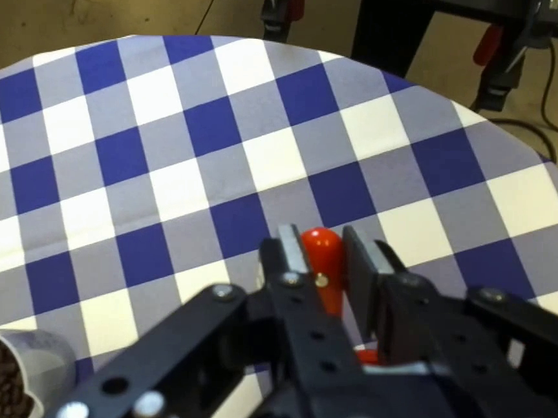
Prompt: depth from camera for the spot at pixel column 431, row 30
Reply in plain English.
Response: Looks like 114.7cm.

Prompt: What depth does the camera see the spot at pixel column 416, row 126 at? Reply in plain English.
Response: I'd say 37.9cm.

Prompt: What's the distance from my viewpoint to the spot at pixel column 442, row 254? Reply in plain English.
Response: The depth is 36.1cm.

Prompt: Would you say the spot at pixel column 467, row 77 or the spot at pixel column 264, row 59 is farther from the camera? Reply in plain English.
Response: My answer is the spot at pixel column 467, row 77.

